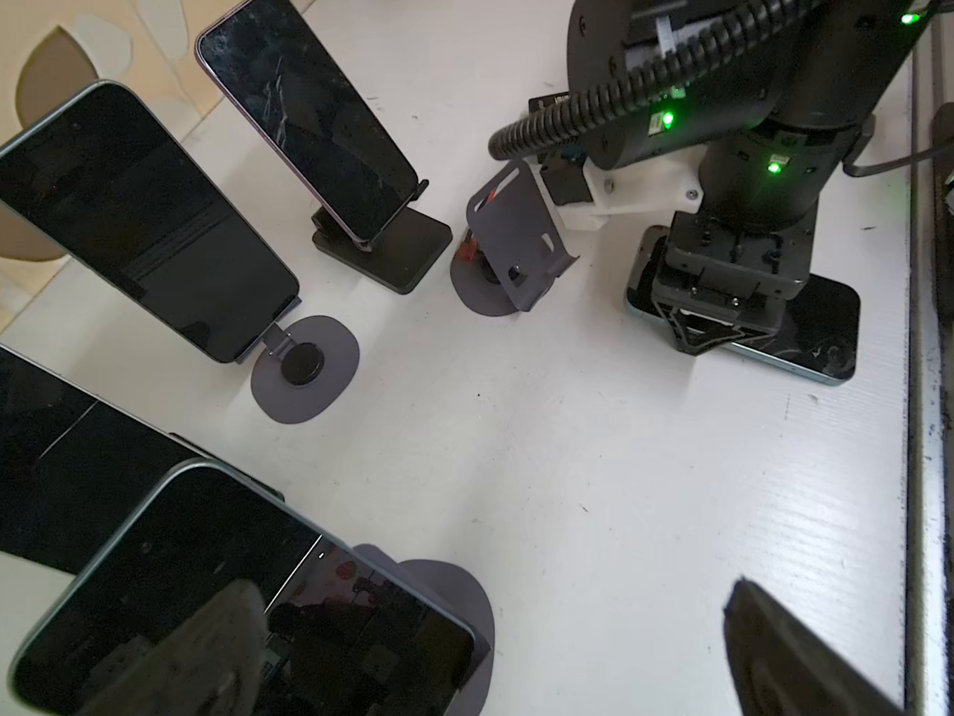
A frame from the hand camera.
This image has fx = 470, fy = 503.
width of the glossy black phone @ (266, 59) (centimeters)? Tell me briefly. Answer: Width-wise, the glossy black phone @ (266, 59) comes in at 6.9cm.
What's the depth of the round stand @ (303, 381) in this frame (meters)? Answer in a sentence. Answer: The distance between the lens and the round stand @ (303, 381) is 0.351m.
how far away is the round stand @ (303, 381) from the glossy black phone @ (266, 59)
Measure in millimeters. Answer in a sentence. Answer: In the real scene, the glossy black phone @ (266, 59) and the round stand @ (303, 381) are separated by 201mm, point to point.
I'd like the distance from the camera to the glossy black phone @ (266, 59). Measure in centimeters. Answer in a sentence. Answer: Measured from the camera, the glossy black phone @ (266, 59) is 29.3cm away.
